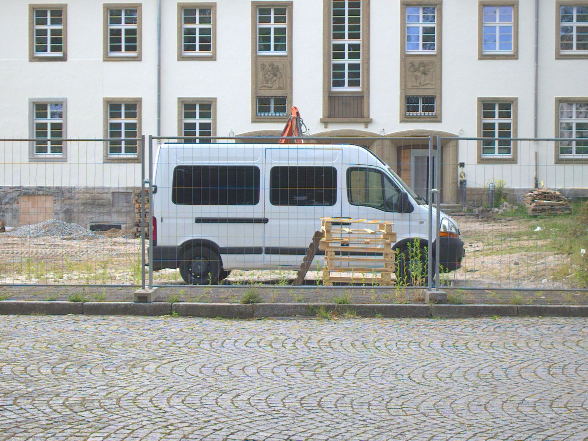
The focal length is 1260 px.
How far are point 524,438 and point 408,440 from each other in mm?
696

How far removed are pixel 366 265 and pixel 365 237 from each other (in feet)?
1.49

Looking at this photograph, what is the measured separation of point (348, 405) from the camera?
28.1 feet

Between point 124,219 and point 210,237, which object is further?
point 124,219

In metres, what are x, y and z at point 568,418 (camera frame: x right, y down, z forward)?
(1.77, 1.27, 8.15)

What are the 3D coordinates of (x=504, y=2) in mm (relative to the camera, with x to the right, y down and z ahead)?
(8126, -8350, 48637)

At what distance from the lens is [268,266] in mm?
20957

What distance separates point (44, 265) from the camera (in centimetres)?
2725

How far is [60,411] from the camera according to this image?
824 centimetres

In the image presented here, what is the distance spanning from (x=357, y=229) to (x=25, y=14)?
32.4m

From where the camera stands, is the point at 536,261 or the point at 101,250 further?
the point at 101,250

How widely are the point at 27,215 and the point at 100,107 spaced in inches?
205

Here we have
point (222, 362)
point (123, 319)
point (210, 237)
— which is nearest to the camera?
point (222, 362)

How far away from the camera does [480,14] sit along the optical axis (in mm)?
48733

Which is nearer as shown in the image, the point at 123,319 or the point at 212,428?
the point at 212,428

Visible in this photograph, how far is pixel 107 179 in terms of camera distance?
49.9m

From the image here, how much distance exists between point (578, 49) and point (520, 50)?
2.23 m

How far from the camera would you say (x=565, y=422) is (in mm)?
8007

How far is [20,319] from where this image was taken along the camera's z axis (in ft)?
46.9

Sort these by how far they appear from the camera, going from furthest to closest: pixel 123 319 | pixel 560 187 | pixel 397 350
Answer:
pixel 560 187 → pixel 123 319 → pixel 397 350

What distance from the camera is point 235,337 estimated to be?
40.1 ft

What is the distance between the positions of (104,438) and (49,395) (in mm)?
1541

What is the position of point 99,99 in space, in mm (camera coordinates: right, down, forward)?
(-7714, -4755, 49782)
